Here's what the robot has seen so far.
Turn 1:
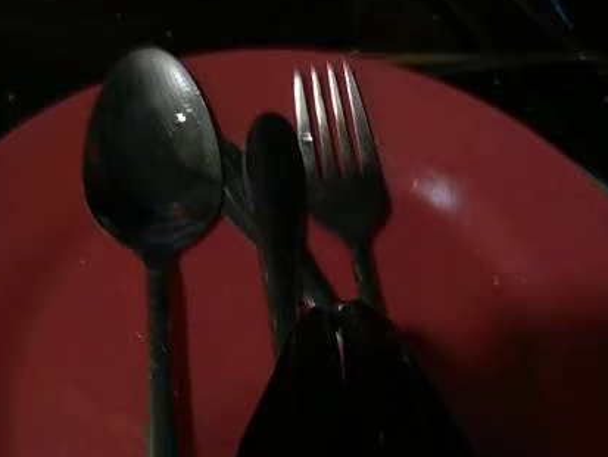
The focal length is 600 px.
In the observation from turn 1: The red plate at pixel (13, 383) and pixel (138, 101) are 3.4 inches apart.
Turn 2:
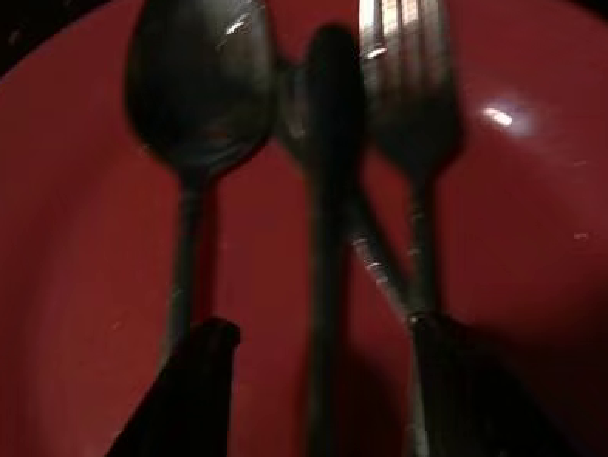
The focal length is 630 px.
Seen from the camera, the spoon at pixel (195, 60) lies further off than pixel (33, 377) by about 0.9 inches.
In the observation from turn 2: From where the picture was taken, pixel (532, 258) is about 6.1 inches away.
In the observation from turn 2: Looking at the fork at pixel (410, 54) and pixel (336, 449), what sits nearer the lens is pixel (336, 449).
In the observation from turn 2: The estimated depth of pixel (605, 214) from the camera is 6.0 inches.
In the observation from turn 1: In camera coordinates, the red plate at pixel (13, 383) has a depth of 5.8 inches.
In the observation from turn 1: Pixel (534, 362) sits 6.2 inches from the camera.
